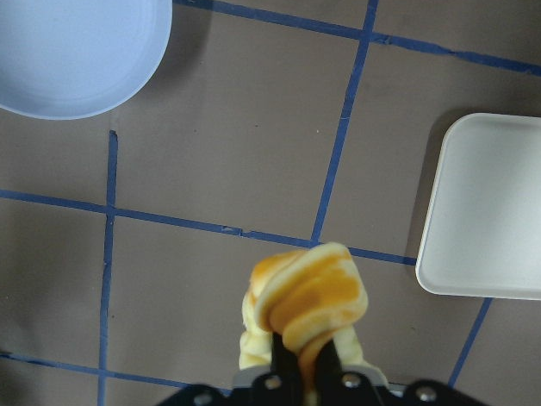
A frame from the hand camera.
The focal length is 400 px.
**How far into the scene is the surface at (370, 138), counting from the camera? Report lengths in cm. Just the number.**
44.1

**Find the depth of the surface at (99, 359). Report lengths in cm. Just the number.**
54.4

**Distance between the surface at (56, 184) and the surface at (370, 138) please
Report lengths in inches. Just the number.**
14.2

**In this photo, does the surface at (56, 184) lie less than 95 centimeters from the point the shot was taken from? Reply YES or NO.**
YES

